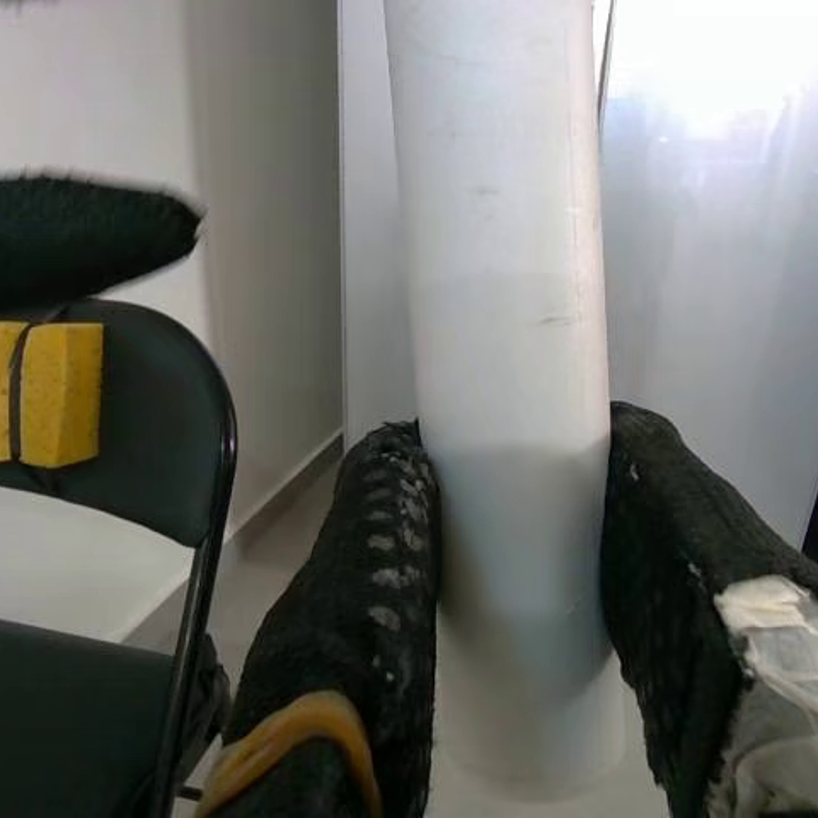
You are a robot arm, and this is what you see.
**Question:** Give me the depth of the yellow block @ <63, 353>. Answer in millimetres.
**Answer:** I'd say 568 millimeters.

**Question:** Give an estimate of the overall length of the yellow block @ <63, 353>. Answer in millimetres.
**Answer:** 118 millimeters.

